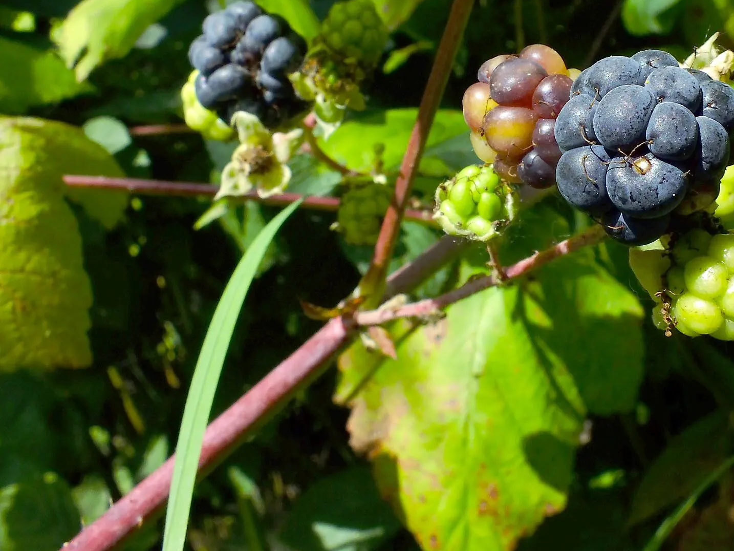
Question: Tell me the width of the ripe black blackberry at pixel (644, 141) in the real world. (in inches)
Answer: About 0.6 in.

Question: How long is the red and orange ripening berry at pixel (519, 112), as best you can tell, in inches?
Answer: About 0.5 in.

